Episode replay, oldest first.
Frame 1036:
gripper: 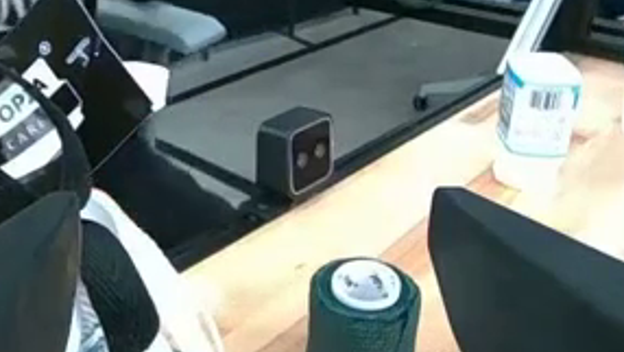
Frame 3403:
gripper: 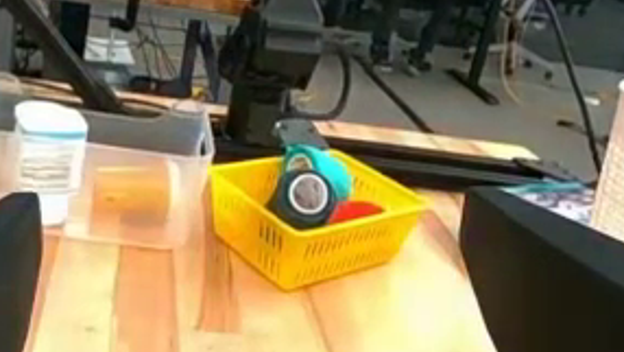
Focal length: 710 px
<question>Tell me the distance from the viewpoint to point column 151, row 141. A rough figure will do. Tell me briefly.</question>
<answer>Approximately 610 mm.</answer>
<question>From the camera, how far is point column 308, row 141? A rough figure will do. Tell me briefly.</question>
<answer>It's 693 mm away.</answer>
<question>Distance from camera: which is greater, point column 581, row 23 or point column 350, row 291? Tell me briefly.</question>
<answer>Point column 581, row 23, by depth.</answer>
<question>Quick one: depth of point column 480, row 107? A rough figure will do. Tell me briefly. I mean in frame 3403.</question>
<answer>3946 mm.</answer>
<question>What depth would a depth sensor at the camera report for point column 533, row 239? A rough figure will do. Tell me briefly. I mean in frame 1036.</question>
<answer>The depth is 91 mm.</answer>
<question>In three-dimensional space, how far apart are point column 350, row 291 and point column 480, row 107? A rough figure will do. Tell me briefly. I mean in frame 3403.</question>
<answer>3533 mm or so.</answer>
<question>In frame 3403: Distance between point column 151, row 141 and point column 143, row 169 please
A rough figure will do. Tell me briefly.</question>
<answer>My estimate is 91 mm.</answer>
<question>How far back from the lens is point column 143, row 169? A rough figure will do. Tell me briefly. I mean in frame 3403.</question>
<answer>Somewhere near 523 mm.</answer>
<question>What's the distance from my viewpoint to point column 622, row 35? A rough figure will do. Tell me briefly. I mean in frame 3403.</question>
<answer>That's 4854 mm.</answer>
